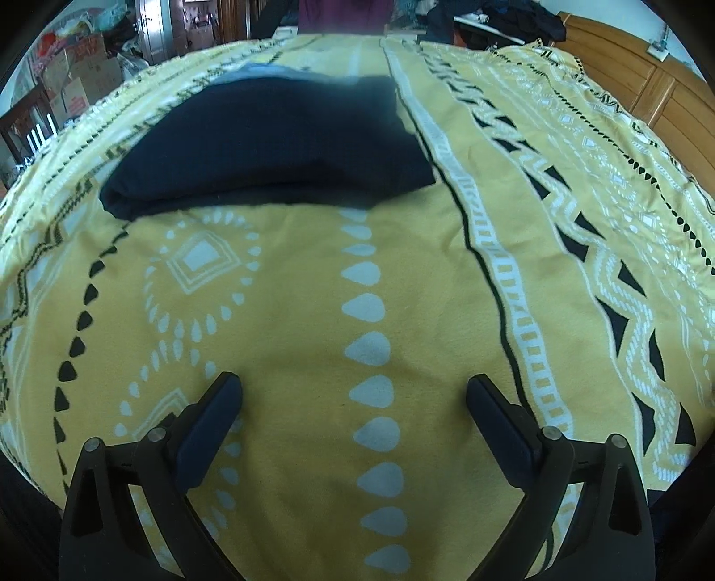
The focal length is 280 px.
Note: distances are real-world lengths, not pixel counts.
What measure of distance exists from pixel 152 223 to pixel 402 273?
0.570 feet

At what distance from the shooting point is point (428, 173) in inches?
5.75

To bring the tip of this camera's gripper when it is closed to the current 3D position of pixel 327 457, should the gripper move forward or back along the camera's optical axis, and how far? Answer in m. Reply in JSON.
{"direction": "back", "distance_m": 0.037}

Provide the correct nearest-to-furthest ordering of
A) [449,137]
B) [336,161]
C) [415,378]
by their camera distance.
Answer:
[415,378] < [336,161] < [449,137]

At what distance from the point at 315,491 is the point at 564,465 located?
0.084 m

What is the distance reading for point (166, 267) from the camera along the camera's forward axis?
0.430 ft

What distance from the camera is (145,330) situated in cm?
10.9

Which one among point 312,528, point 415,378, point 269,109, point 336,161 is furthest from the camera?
point 269,109

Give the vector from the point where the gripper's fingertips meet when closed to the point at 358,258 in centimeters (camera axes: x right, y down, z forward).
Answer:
(0.0, -5.8, 1.4)

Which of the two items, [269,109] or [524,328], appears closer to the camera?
[524,328]

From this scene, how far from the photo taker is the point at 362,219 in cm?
15.9

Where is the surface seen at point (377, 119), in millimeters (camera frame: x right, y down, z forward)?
(16, -132, 170)

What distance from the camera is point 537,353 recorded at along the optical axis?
0.382 ft

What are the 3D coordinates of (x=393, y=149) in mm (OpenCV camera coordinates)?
(22, -89, 145)

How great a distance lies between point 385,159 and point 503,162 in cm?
15.3

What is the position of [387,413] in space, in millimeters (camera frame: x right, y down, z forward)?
(12, 44, 102)

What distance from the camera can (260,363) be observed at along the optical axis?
0.110 meters

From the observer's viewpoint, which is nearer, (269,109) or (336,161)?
(336,161)

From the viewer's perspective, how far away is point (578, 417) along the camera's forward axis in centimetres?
9.6

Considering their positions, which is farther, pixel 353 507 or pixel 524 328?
pixel 524 328

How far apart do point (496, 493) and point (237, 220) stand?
201mm

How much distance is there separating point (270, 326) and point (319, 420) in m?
0.048

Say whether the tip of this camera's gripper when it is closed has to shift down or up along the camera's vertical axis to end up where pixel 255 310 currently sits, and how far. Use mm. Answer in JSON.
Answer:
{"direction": "up", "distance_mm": 32}

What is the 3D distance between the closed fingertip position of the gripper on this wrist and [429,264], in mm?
69

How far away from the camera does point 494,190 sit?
0.615ft

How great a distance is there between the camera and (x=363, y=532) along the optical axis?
3.00 inches
